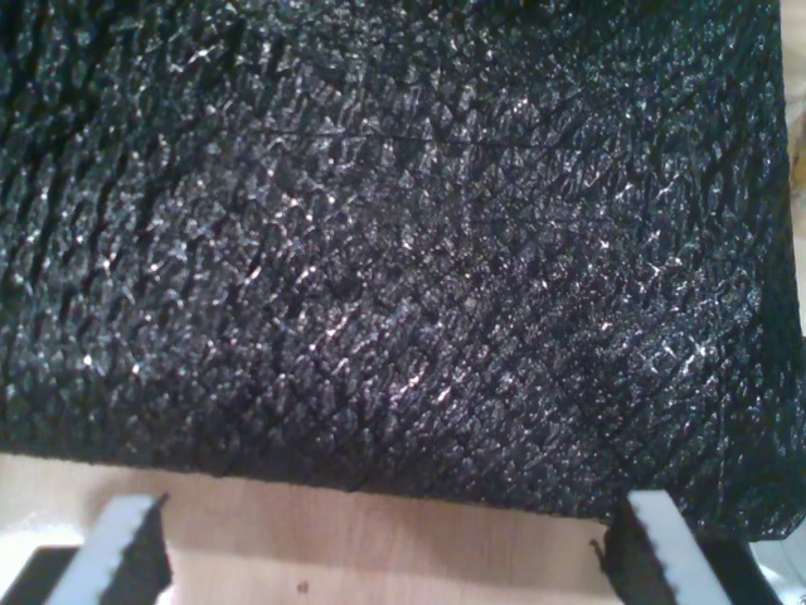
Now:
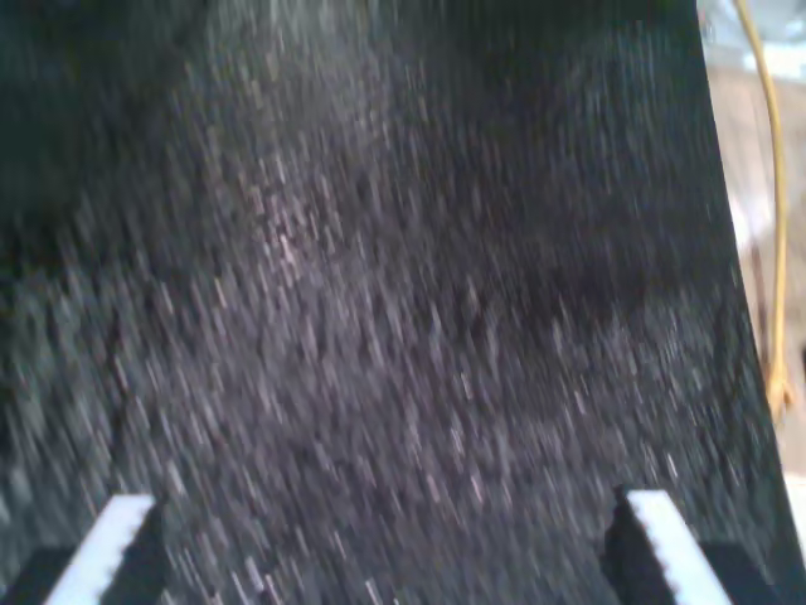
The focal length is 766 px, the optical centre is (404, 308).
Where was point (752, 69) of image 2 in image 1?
out of view
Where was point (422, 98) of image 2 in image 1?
out of view
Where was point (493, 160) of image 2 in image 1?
out of view
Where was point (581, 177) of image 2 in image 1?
out of view
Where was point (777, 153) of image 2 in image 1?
out of view
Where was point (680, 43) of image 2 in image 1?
out of view
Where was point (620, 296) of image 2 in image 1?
out of view
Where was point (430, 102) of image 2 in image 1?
out of view
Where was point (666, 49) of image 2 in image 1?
out of view
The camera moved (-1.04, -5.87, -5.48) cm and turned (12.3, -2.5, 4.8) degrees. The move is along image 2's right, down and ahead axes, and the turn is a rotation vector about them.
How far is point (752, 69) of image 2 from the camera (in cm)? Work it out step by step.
Match in image 1: out of view, so can't triangulate
Depth ~ 55.7 cm
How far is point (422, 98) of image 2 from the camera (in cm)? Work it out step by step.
Match in image 1: out of view, so can't triangulate
Depth ~ 37.1 cm
